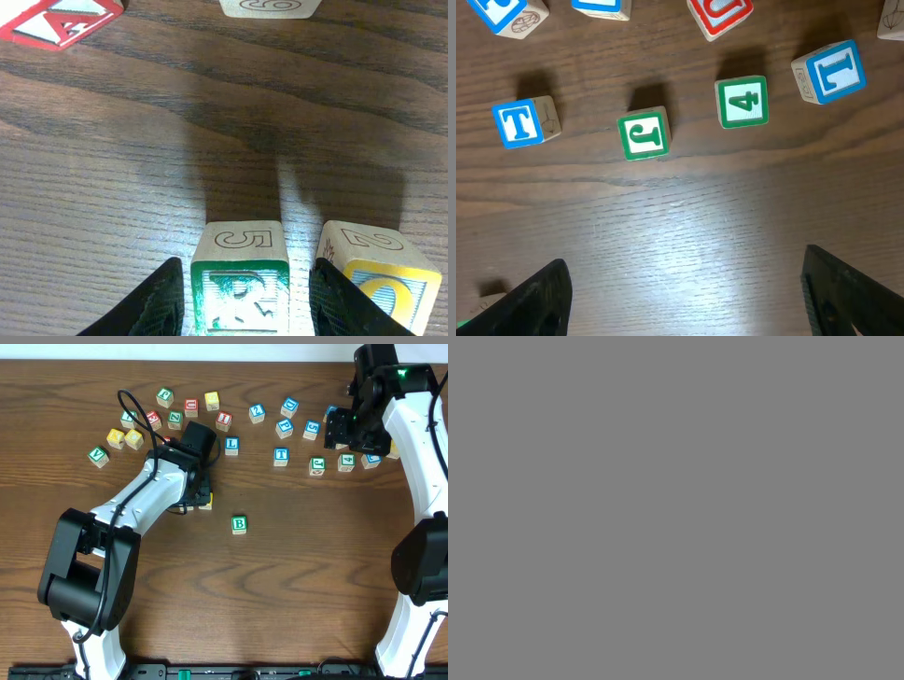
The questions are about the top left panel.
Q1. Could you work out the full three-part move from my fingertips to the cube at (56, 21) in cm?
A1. The move is 5.5 centimetres to the left, 7.2 centimetres up and 2.9 centimetres forward.

